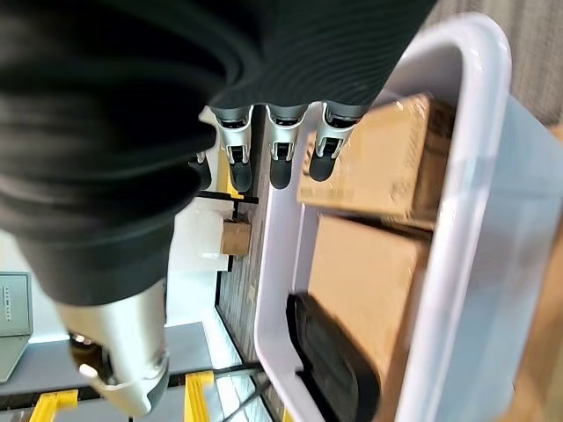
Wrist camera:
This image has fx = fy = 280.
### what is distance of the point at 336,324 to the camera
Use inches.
17.1in

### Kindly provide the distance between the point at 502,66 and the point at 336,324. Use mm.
364mm

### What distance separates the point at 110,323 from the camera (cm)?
6.5cm

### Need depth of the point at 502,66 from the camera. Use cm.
20.3cm

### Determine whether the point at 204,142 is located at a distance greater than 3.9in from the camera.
No

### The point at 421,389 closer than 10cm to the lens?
No

